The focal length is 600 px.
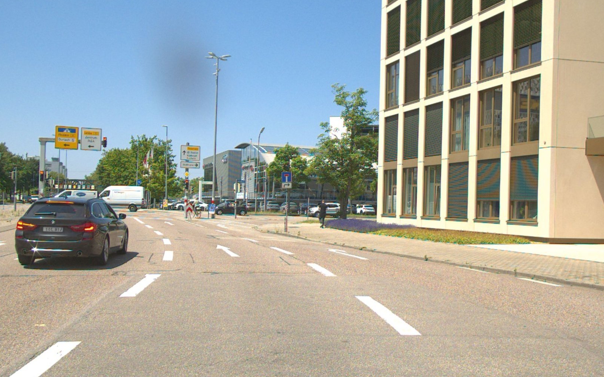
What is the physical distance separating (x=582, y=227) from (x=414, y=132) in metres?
13.7

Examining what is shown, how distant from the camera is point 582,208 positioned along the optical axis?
27.2 metres

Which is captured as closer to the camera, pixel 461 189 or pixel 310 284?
pixel 310 284

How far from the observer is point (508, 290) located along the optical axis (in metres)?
11.0

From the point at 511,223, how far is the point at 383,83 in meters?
16.6

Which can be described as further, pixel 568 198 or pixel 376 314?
pixel 568 198

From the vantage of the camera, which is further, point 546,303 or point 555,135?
point 555,135

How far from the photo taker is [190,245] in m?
20.2

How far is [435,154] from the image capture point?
3623 cm

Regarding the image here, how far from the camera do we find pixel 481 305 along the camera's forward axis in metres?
9.10

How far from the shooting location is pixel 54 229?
1228 cm

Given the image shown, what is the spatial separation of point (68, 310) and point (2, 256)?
7.78m

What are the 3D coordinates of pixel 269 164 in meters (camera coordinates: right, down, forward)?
(-3.81, -2.64, 70.12)

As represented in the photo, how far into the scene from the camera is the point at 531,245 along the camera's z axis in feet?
79.3

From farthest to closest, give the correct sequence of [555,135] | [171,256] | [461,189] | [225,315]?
[461,189]
[555,135]
[171,256]
[225,315]

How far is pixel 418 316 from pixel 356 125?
46.7 metres

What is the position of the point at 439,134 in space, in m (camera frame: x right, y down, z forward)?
(8.19, -3.08, 35.94)

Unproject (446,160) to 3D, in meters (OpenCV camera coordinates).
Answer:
(8.34, -1.54, 34.77)

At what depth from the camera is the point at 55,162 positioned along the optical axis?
1946 inches

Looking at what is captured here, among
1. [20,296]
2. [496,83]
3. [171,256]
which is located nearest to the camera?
[20,296]

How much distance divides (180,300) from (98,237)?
4.90 metres

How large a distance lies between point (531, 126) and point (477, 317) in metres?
23.0

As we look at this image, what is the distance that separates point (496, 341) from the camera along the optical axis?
643 centimetres
